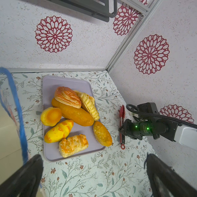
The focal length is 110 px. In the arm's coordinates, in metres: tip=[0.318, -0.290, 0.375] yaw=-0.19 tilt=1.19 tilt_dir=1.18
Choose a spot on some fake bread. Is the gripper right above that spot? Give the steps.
Fake bread: at (73, 113)
Spot straight below the gripper: (43, 184)
Gap right in the picture ≈ 0.054 m
Gap up in the picture ≈ 0.230 m
Picture right, in the arm's axes = (cos(yaw), sin(yaw)) = (cos(-0.19), sin(-0.19)) = (0.982, -0.189)
Picture up, in the arm's axes = (-sin(yaw), cos(yaw)) = (0.189, 0.982)
Move = gap right × picture right + gap up × picture up = 0.054 × (0.982, -0.189) + 0.230 × (0.189, 0.982) = (0.096, 0.216) m
New position = tip + move = (0.318, -0.290) + (0.096, 0.216) = (0.414, -0.074) m
Distance to move = √(0.096² + 0.216²) = 0.236 m
Lined up (within 0.02 m)? 0.236 ≥ 0.02, so no
